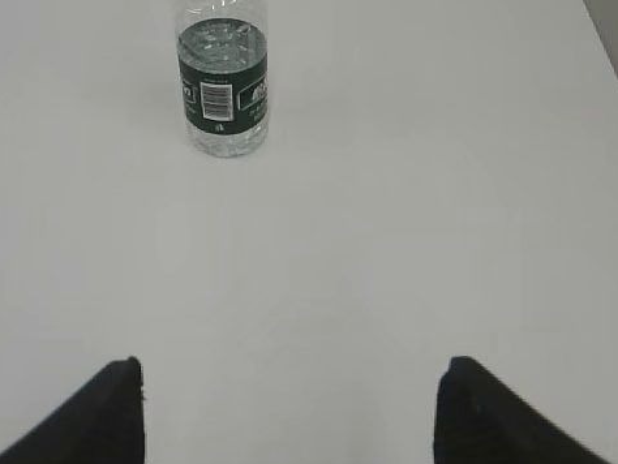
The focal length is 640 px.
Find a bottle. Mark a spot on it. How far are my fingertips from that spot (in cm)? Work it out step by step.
Where the fingertips would meet: pixel (286, 381), depth ~ 12.1 cm
Bottle: pixel (220, 1), depth ~ 39.1 cm
Forward = object depth - fingertip depth = 39.1 - 12.1 = 27.0 cm
Right of the fingertips ~ -4.2 cm
Down from the fingertips ~ -17.5 cm
Distance = sqrt(forward**2 + right**2 + down**2) = sqrt(27.0**2 + (-4.2)**2 + (-17.5)**2) = 32.4 cm
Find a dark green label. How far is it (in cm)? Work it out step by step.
Location: (224, 101)
Edges: (181, 76), (265, 76)
Span in the image = 265 - 181 = 84 px
True span ~ 5.6 cm
Distance from the camera = focal length * true span / span in the image = 640 * 5.6 / 84 = 42.7 cm
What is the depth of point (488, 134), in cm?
50.7
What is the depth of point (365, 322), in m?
0.389
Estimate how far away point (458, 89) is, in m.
0.541
